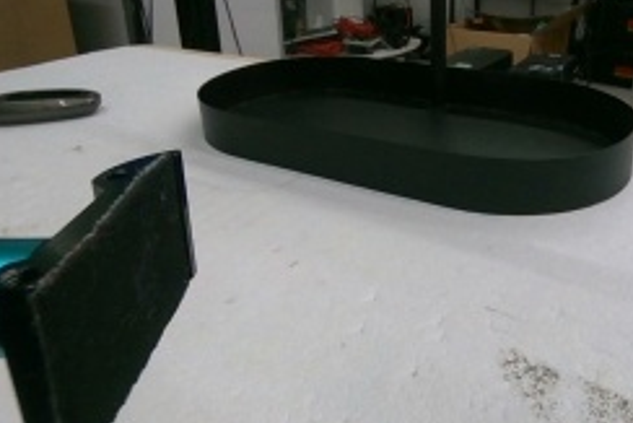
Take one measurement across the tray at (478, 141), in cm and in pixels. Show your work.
Actual span ≈ 25.5 cm
Edge pixels: (201, 110), (632, 158)
Span in pixels = sqrt((632 - 201)^2 + (158 - 110)^2) = 434 px
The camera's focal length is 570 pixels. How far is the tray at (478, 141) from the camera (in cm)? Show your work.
Distance from the camera = focal length * actual span / span in pixels = 570 * 25.5 / 434 = 33.5 cm
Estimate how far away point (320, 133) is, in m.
0.313
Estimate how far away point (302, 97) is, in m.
0.474
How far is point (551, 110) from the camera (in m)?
0.393
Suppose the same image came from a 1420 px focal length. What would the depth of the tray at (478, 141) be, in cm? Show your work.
Distance from the camera = focal length * actual span / span in pixels = 1420 * 25.5 / 434 = 83.4 cm
